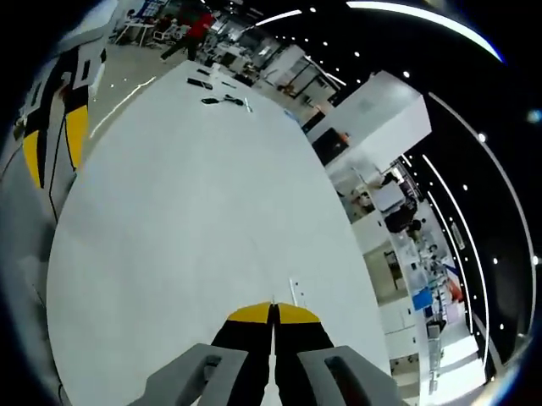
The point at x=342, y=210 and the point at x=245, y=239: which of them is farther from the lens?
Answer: point at x=342, y=210
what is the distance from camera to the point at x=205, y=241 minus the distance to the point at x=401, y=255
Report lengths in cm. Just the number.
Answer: -138.8
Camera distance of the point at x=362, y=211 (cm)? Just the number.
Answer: 277.2
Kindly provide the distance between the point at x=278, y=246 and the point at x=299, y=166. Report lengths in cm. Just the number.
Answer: 56.0
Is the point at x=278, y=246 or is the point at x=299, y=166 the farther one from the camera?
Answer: point at x=299, y=166
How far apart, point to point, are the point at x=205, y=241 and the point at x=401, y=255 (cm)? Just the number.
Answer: 227.9
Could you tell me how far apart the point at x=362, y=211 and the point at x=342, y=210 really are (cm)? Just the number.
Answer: 208.2
